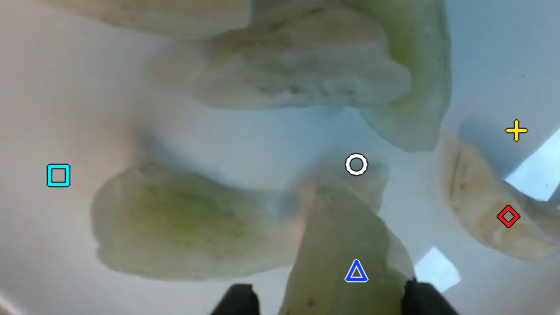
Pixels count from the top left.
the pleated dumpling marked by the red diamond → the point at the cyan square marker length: 0.13 m
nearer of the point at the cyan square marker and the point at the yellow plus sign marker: the point at the cyan square marker
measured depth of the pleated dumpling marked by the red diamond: 0.17 m
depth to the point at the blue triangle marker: 0.13 m
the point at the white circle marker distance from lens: 0.18 m
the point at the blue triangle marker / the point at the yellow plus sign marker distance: 0.10 m
